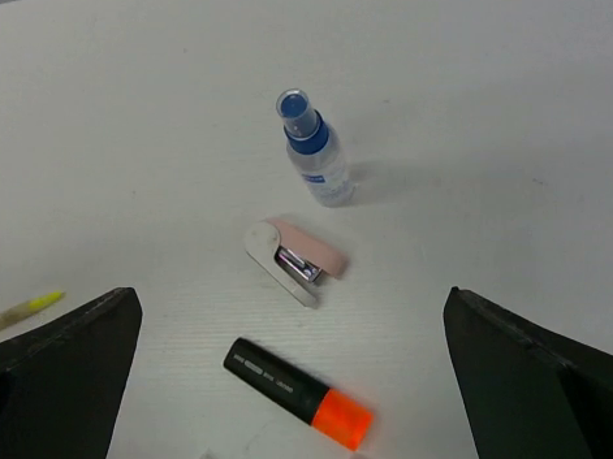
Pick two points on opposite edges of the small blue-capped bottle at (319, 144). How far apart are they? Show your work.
Actual span ≈ 3.1 cm
Edges: (290, 159), (338, 135)
Apparent span = √((338 − 290)² + (159 − 135)²) = 54 px
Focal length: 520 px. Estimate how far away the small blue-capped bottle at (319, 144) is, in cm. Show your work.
Distance from the camera = focal length × actual span / apparent span = 520 × 3.1 / 54 = 29.9 cm
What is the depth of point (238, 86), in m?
0.418
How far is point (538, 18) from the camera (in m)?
0.375
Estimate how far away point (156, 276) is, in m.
0.392
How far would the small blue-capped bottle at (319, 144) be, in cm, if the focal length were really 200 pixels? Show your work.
Distance from the camera = focal length × actual span / apparent span = 200 × 3.1 / 54 = 11.5 cm
